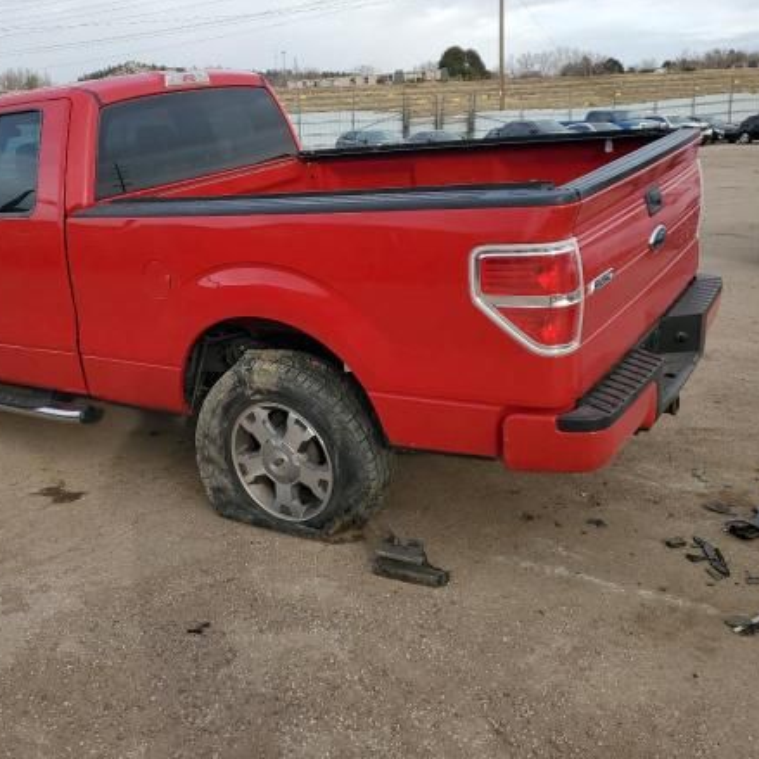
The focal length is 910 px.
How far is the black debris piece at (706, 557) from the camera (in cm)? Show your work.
Edges: (690, 546), (730, 568)
Physical size ≈ 17.9 cm
Size in the image = √((730 - 690)² + (568 - 546)²) = 46 px
Distance = focal length × physical size / size in the image = 910 × 17.9 / 46 = 354.1 cm
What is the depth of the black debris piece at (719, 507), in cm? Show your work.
Edges: (702, 504), (733, 514)
Physical size ≈ 14.4 cm
Size in the image = √((733 - 702)² + (514 - 504)²) = 33 px
Distance = focal length × physical size / size in the image = 910 × 14.4 / 33 = 397.1 cm
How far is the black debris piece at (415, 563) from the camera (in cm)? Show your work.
Edges: (371, 555), (449, 572)
Physical size ≈ 31.1 cm
Size in the image = √((449 - 371)² + (572 - 555)²) = 80 px
Distance = focal length × physical size / size in the image = 910 × 31.1 / 80 = 353.8 cm
